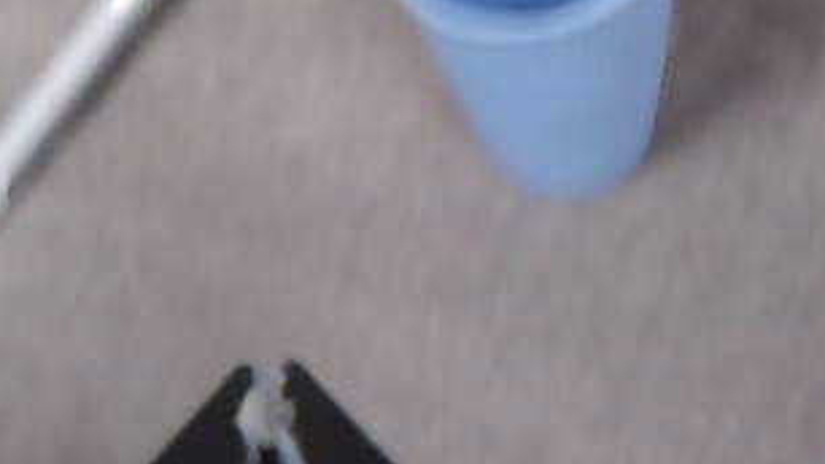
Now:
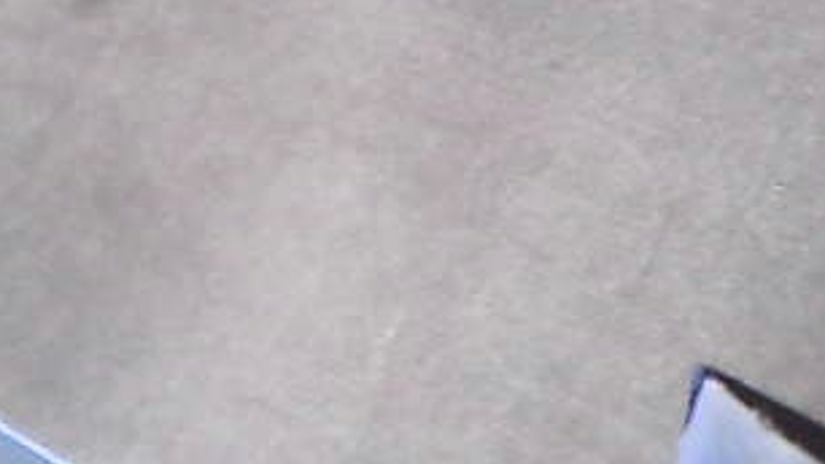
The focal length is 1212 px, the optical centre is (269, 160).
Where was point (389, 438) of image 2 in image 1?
out of view
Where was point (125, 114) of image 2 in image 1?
[91, 386]
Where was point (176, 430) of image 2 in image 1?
out of view
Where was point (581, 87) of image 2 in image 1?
[524, 377]
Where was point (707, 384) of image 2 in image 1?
moved
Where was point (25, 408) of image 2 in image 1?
out of view
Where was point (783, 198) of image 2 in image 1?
out of view
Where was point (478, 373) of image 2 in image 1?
out of view
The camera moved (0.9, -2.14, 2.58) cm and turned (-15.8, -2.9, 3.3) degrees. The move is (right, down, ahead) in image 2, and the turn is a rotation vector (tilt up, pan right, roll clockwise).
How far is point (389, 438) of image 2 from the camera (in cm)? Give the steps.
In image 1: out of view, so can't triangulate
Depth by eye ≈ 33.8 cm
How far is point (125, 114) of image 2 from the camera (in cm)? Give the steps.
In image 1: (91, 386)
Lens distortion: small
With the camera's turn undone = (91, 386) rotated by (15.8, 2.9, -3.3) degrees = (159, 57)
Parallax in y = 57 - 114 = -57 px
Pixels from centre = 57 - 160 = -103 px
Depth = (focal length · move down - pixels from centre · move ahead) / parallax = (1212 · (-2.14) - (-103) · 2.58) / (-57) = (-2593.68 - (-265.74)) / (-57) = -2327.94 / (-57) = 40.8 cm
